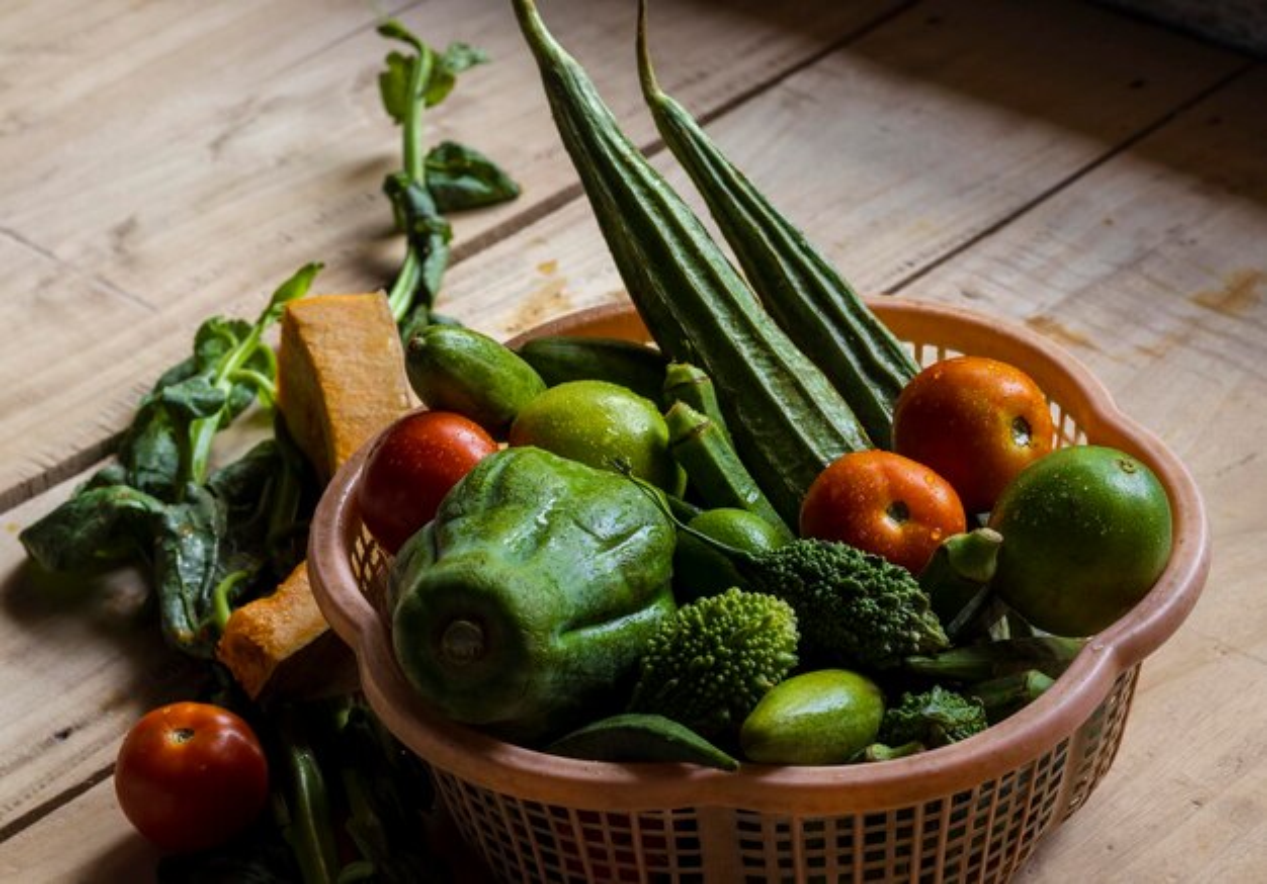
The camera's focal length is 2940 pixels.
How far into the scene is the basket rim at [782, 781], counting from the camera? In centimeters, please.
approximately 98.0 cm
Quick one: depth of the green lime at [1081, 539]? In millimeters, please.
approximately 1031 mm
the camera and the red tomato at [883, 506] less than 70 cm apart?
no
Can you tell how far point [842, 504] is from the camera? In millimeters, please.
approximately 1075 mm
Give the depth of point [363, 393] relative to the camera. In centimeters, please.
approximately 130.4 cm
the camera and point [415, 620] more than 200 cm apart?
no
